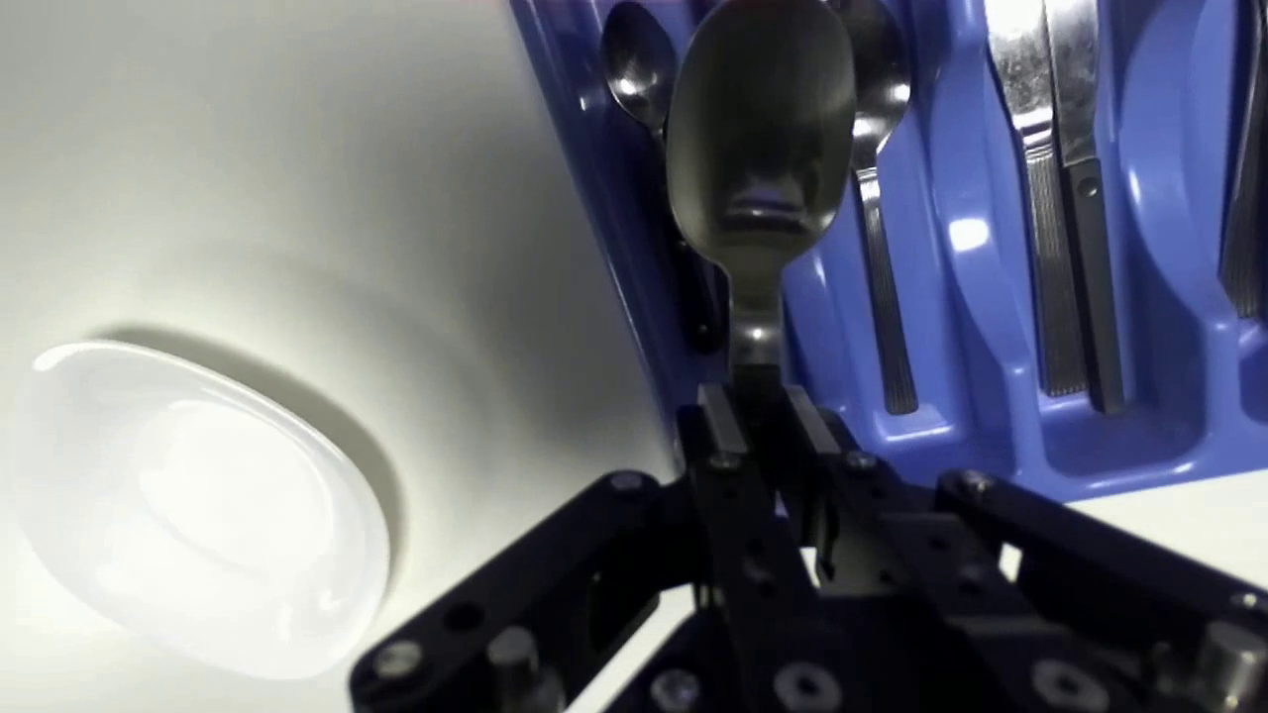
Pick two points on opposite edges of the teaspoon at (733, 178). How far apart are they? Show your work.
True span ≈ 4.2 cm
Edge pixels: (665, 172), (842, 189)
Span in the image = √((842 - 665)² + (189 - 172)²) = 178 px
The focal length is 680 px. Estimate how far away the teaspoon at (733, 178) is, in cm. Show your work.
Depth = focal length · true span / span in the image = 680 · 4.2 / 178 = 16.0 cm
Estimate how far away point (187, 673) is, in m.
0.472
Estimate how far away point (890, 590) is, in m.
0.097
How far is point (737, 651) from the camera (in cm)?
7.6
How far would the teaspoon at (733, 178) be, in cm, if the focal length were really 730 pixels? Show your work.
Depth = focal length · true span / span in the image = 730 · 4.2 / 178 = 17.2 cm
